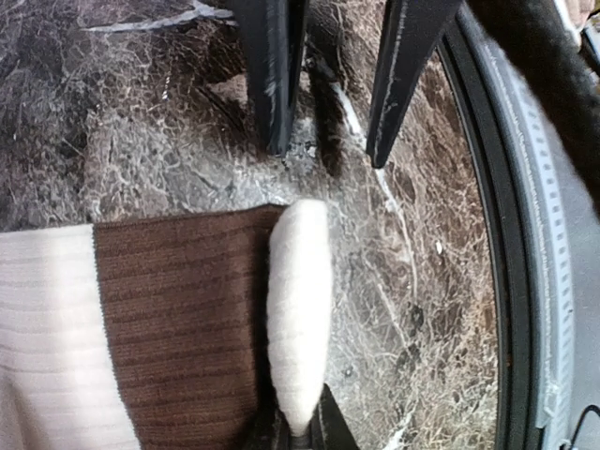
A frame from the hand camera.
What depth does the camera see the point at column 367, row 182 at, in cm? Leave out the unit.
12
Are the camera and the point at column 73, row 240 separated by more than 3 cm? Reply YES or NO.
YES
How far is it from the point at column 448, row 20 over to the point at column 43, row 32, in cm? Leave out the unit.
13
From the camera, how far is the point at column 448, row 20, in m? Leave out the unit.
0.06
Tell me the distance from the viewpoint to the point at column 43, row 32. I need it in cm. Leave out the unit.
8
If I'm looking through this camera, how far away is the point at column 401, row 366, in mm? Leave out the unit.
116
